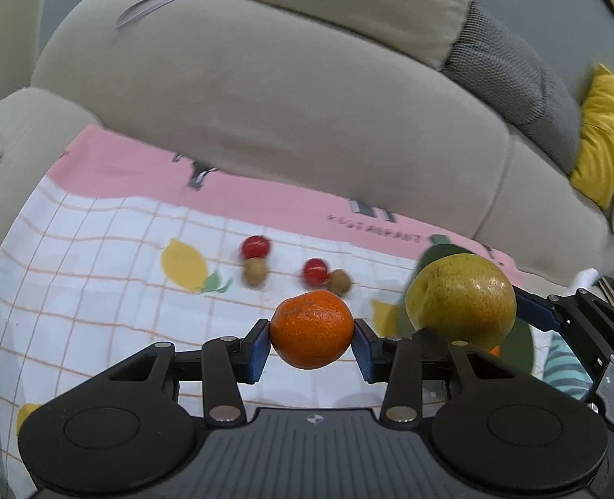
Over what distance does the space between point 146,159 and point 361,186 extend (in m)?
0.350

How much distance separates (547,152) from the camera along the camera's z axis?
1.796 feet

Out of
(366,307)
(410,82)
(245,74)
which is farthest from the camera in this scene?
(410,82)

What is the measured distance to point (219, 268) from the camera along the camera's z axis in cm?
30.3

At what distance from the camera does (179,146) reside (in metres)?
0.428

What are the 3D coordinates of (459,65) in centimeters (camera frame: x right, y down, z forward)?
(30.5, -37.4, 46.6)

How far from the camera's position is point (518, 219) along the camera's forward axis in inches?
22.69

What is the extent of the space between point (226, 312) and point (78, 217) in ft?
0.740

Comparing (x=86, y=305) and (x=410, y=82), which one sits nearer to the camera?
(x=86, y=305)

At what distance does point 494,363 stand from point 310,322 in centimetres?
8.0

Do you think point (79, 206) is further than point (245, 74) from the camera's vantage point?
No

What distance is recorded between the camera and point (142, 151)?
388mm

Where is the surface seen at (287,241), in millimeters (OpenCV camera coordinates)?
(-23, -10, 368)

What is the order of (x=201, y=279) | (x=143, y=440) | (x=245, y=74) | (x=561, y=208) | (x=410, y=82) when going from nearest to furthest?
1. (x=143, y=440)
2. (x=201, y=279)
3. (x=245, y=74)
4. (x=410, y=82)
5. (x=561, y=208)

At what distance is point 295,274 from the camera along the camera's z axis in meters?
0.334

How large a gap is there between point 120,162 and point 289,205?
25.8 cm

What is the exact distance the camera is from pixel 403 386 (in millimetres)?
71

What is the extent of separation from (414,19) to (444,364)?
1.845ft

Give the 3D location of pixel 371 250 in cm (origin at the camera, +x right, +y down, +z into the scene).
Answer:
(9.1, 0.1, 41.4)

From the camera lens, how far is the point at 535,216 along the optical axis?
57.9cm

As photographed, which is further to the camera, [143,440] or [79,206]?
[79,206]

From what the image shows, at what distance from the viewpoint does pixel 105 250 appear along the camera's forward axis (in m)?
0.262

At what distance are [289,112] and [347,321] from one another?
0.382 metres
